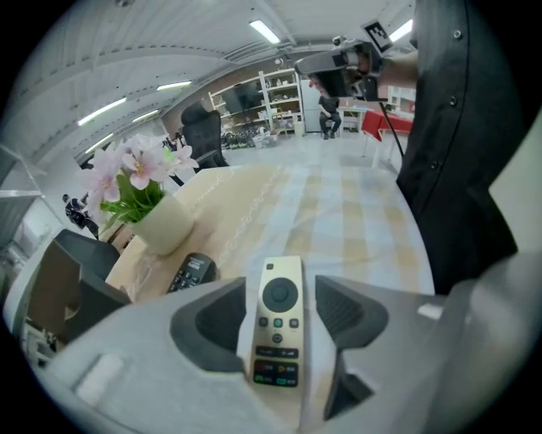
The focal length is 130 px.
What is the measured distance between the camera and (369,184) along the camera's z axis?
0.223m

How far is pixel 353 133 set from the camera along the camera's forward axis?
3.197 metres

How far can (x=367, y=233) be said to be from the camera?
154mm

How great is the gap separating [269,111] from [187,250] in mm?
4353

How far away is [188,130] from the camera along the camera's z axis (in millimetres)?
943

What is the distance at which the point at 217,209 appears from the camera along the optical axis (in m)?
0.246

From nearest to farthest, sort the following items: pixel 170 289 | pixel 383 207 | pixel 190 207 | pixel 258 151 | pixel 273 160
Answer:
pixel 170 289
pixel 383 207
pixel 190 207
pixel 273 160
pixel 258 151

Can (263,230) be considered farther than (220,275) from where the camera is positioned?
Yes

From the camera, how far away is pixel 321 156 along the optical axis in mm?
2312

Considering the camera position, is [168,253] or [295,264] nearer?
[295,264]

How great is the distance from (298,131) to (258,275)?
13.145 ft

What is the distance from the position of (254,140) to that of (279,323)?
365.3cm

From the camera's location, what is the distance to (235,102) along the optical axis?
323.4 centimetres

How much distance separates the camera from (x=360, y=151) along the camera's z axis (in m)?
2.272

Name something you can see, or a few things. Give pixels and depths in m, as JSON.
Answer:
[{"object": "pale slim remote", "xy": [279, 321], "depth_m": 0.091}]

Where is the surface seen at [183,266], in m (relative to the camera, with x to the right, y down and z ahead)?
(-0.125, 0.069, 0.139)

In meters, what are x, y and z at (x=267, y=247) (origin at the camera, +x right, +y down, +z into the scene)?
(-0.014, 0.044, 0.169)

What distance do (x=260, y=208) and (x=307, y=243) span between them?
0.345 ft
